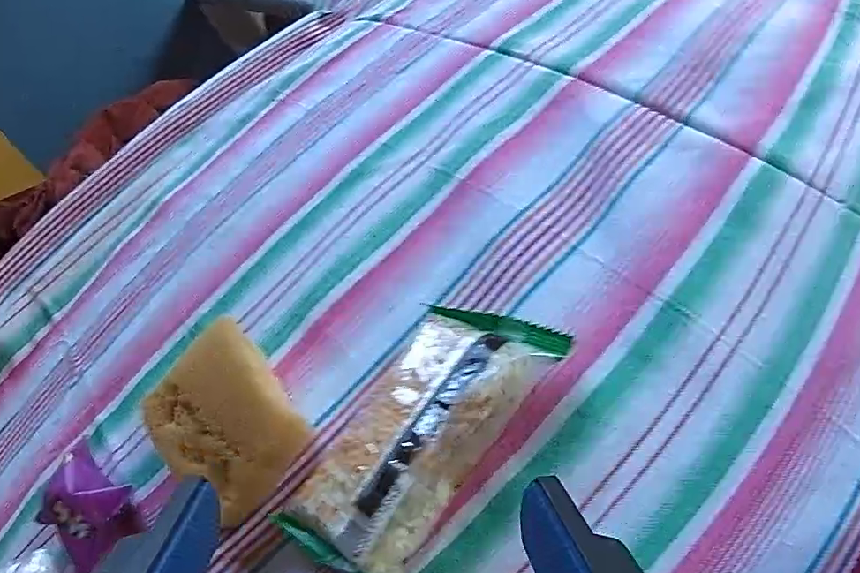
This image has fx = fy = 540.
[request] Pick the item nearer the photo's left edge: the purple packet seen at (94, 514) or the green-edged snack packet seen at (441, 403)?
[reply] the purple packet
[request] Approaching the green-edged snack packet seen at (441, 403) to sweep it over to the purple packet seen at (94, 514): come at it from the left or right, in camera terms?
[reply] right
